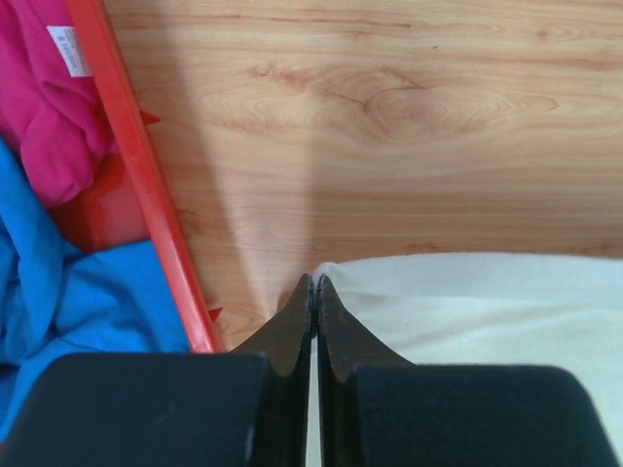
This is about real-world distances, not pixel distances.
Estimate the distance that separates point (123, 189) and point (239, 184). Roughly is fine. about 9 cm
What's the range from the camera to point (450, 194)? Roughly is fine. about 30 cm
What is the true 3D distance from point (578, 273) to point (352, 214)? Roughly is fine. about 19 cm
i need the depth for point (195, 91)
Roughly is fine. about 28 cm
